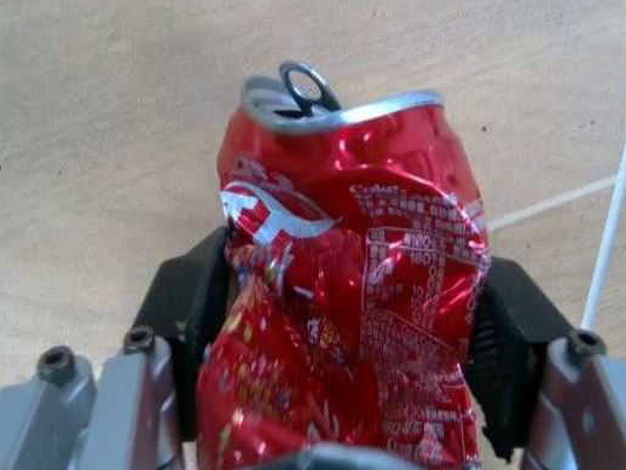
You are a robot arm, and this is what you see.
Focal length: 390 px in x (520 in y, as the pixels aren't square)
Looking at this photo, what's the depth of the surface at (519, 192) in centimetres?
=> approx. 14.5 cm
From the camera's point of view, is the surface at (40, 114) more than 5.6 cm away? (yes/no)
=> yes
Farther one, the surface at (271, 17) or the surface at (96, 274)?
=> the surface at (271, 17)
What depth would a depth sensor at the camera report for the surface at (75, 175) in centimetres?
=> approx. 13.5 cm
